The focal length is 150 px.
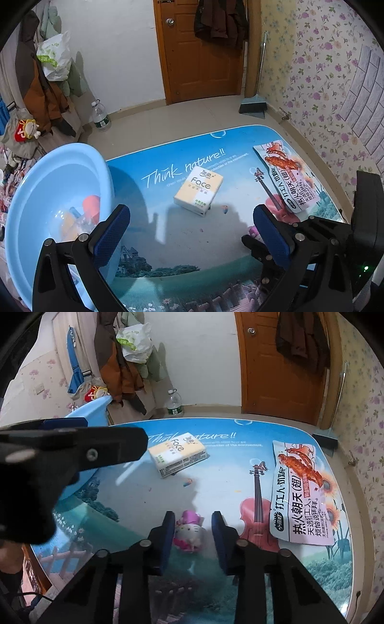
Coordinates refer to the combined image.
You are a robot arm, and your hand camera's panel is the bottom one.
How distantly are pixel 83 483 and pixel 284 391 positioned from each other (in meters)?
1.582

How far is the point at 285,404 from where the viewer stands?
1.118 metres

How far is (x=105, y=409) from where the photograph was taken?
0.594ft

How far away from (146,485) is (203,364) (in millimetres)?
1431

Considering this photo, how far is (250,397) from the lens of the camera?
1218mm

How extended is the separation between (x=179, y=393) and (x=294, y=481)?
158.6 cm

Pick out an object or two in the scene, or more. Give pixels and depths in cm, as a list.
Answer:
- small pink Hello Kitty toy [188,534]: 10.3 cm
- snack bag [300,494]: 12.3 cm

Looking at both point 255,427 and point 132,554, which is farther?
point 255,427

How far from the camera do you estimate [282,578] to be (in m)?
0.041

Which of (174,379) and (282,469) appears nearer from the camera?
(282,469)

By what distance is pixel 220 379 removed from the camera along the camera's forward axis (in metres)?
1.180

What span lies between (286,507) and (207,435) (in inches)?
6.27

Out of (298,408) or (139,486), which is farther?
(298,408)

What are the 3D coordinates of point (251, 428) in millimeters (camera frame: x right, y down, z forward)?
(102, -81, 226)

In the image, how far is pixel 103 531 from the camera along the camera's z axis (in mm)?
132

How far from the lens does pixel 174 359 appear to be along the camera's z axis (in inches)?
43.44

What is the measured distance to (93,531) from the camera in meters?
0.133

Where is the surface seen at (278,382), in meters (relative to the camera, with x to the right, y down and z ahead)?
(0.808, -0.884, 0.981)
